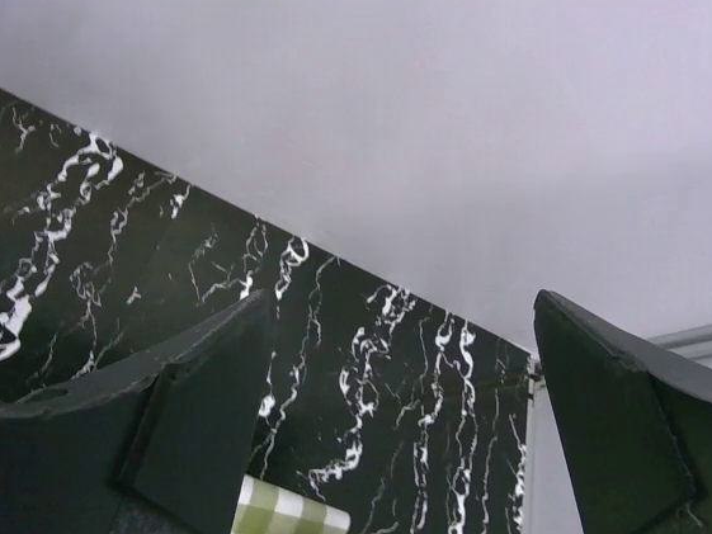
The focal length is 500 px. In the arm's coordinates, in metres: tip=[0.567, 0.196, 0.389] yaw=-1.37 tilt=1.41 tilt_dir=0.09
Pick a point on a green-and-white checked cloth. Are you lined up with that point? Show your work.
Green-and-white checked cloth: at (269, 510)
Spot straight below the gripper: (155, 433)
Gap right in the image ≈ 0.102 m
Gap up in the image ≈ -0.057 m
Image right, in the arm's axes = (cos(yaw), sin(yaw)) = (cos(-1.37), sin(-1.37)) = (0.199, -0.980)
Image up, in the arm's axes = (-sin(yaw), cos(yaw)) = (0.980, 0.199)
Move = gap right * image right + gap up * image up = 0.102 * (0.199, -0.980) + (-0.057) * (0.980, 0.199) = (-0.036, -0.111) m
New position = tip + move = (0.567, 0.196) + (-0.036, -0.111) = (0.531, 0.085) m
Length of the move = sqrt((-0.036)^2 + (-0.111)^2) = 0.117 m
Lined up (within 0.02 m)? 0.117 >= 0.02, so no
